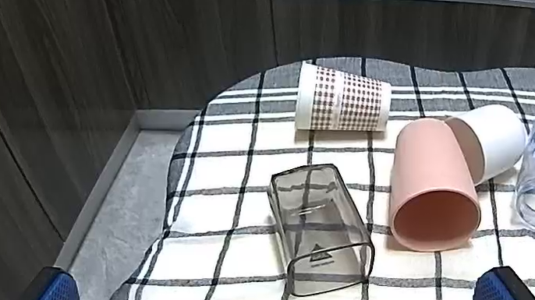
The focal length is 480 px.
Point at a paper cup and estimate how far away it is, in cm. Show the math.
Position in the image: (335, 100)
Edge pixels: (298, 95), (389, 106)
Span in pixels = sqrt((389 - 298)^2 + (106 - 95)^2) = 92 px
Physical span: about 9.4 cm
Distance from the camera = focal length * physical span / span in pixels = 480 * 9.4 / 92 = 49.0 cm
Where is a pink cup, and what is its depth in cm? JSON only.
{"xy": [435, 210], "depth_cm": 39.5}
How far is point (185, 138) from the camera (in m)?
0.528
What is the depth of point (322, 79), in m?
0.479
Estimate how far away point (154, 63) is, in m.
1.146
